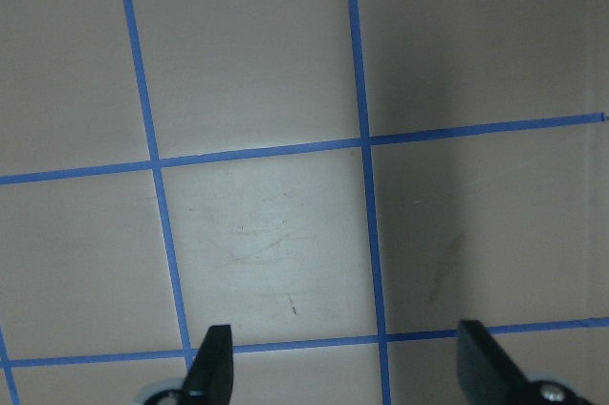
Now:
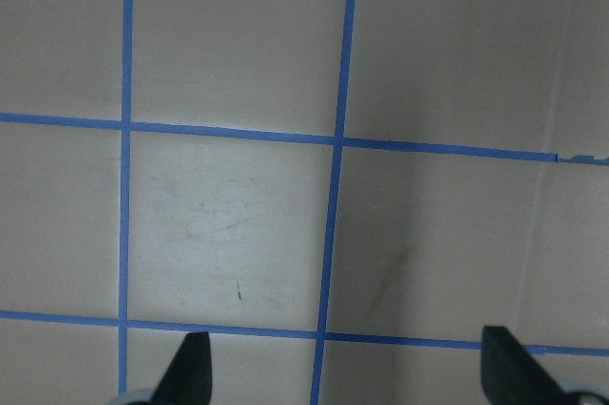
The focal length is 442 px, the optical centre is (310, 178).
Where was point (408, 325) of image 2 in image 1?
[471, 315]
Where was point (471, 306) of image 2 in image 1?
[535, 286]
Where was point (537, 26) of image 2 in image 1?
out of view
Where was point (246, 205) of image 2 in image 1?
[284, 221]
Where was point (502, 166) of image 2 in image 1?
[544, 136]
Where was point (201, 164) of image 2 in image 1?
[233, 188]
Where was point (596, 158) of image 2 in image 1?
out of view
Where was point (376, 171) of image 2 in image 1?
[410, 164]
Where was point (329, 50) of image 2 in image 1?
[339, 51]
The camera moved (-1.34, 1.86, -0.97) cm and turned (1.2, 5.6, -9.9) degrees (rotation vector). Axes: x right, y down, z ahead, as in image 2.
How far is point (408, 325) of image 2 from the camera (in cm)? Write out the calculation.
Match in image 1: (471, 315)
Lens distortion: small
With the camera's turn undone = (471, 315) rotated by (-1.2, -5.6, 9.9) degrees = (399, 343)
Disparity in y = 343 - 325 = 18 px
Pixels from centre = 343 - 178 = 165 px
Depth = (focal length × move down - pixels from centre × move ahead) / disparity = (442 × 1.86 - 165 × (-0.97)) / 18 = (822.12 - (-160.05)) / 18 = 982.17 / 18 = 54.6 cm
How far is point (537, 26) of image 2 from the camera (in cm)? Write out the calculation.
Match in image 1: out of view, so can't triangulate
Depth by eye ≈ 48.8 cm
